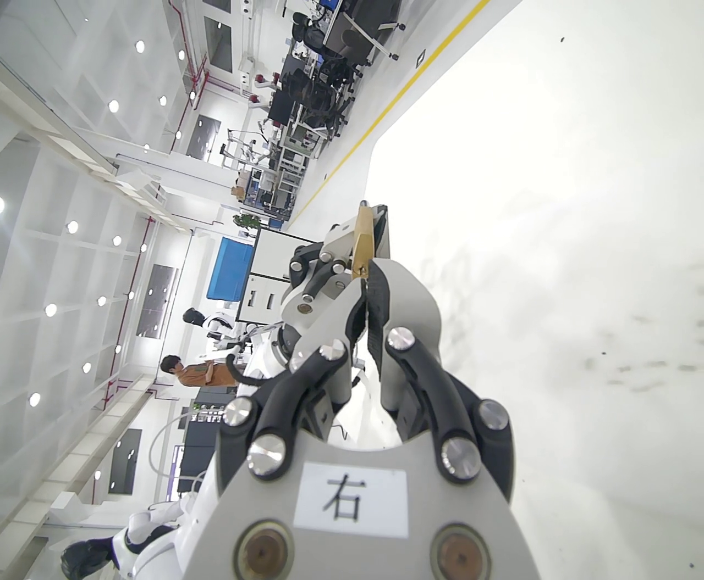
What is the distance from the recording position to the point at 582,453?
152 millimetres

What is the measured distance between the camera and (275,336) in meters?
0.25

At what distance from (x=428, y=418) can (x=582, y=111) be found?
24.8cm

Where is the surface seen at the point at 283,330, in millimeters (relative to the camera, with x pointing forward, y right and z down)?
(242, -69, 51)

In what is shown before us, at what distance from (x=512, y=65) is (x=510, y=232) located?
0.586ft

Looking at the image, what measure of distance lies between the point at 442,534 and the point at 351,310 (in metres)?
0.07

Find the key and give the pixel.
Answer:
(361,269)

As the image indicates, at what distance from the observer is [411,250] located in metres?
0.36

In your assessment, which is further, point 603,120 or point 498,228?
point 498,228

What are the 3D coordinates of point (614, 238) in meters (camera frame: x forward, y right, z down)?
(0.159, 0.157, -0.023)

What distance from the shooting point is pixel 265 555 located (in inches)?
1.67

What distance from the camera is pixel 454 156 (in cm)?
31.6

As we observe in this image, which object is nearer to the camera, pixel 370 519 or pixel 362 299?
pixel 370 519

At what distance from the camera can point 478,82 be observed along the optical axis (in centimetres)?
30.2

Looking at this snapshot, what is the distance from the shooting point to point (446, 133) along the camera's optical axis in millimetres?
338

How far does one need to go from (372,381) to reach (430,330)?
329 mm

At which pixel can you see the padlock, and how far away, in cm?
(363, 236), 14.2 cm

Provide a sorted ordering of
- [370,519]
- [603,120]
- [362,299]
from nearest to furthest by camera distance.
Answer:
[370,519] < [362,299] < [603,120]

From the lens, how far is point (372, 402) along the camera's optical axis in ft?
1.27
